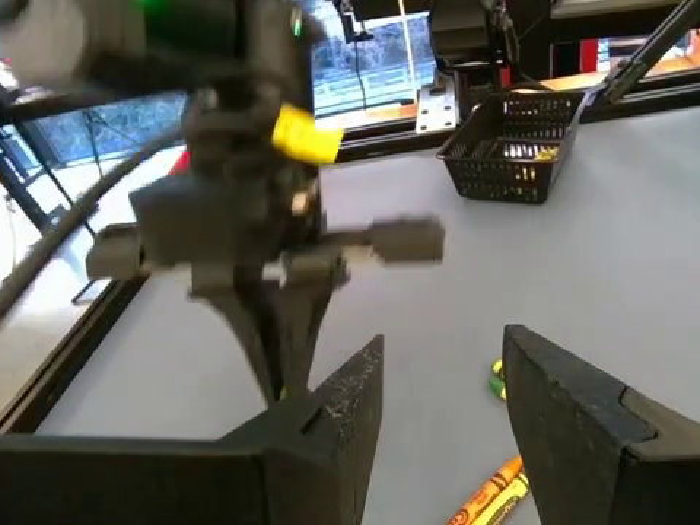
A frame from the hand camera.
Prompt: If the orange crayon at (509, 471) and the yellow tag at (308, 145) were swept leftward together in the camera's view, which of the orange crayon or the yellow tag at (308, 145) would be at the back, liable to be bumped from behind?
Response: the orange crayon

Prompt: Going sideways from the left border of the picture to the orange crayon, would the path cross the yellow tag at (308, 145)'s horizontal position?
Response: yes

